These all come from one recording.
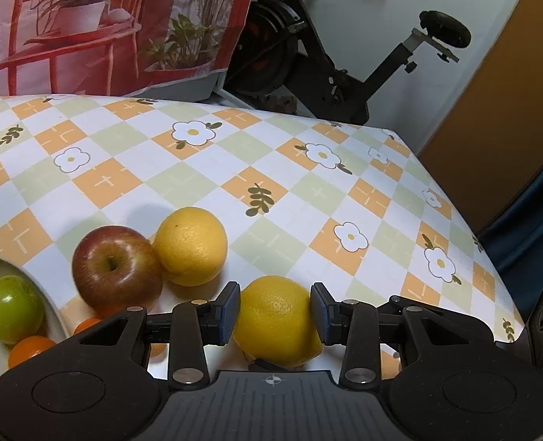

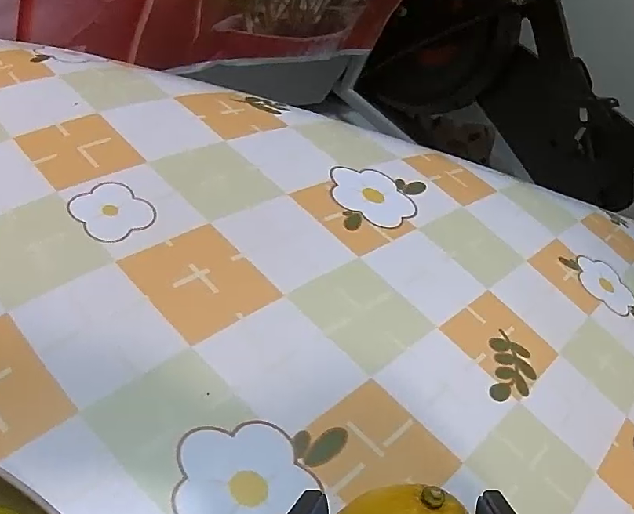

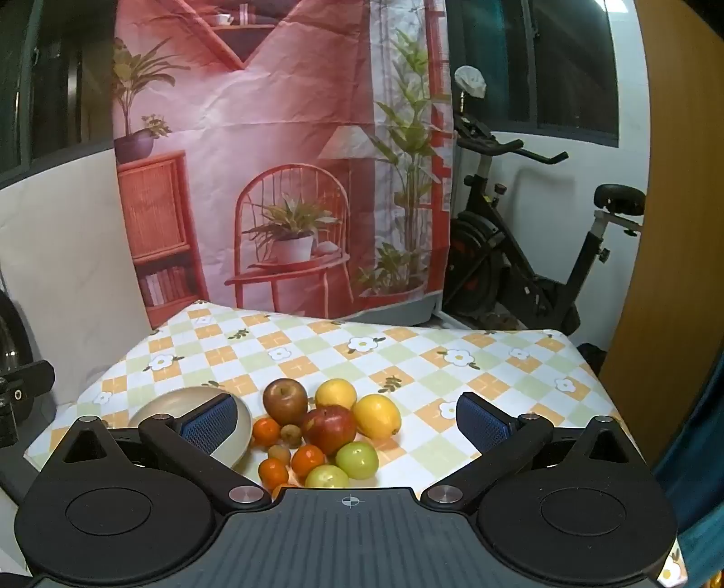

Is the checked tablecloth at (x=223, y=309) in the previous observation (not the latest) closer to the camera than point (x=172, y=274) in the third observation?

yes

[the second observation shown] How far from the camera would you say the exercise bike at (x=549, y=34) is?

1088 millimeters

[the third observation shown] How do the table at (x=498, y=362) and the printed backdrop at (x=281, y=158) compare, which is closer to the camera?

the table

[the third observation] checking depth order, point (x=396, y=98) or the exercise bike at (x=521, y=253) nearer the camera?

point (x=396, y=98)

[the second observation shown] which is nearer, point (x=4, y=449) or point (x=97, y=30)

point (x=4, y=449)

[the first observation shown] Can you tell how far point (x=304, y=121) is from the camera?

461 millimeters

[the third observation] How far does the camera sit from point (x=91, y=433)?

68 millimeters

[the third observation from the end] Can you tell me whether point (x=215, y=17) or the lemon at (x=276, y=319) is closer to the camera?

the lemon at (x=276, y=319)

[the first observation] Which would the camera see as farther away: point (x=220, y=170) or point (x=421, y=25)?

point (x=421, y=25)

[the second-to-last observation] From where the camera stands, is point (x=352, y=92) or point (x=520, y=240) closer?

point (x=520, y=240)

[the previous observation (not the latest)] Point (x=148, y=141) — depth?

319 millimeters

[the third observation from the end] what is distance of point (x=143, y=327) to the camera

86 millimeters

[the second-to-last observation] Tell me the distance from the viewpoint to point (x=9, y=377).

196 millimeters

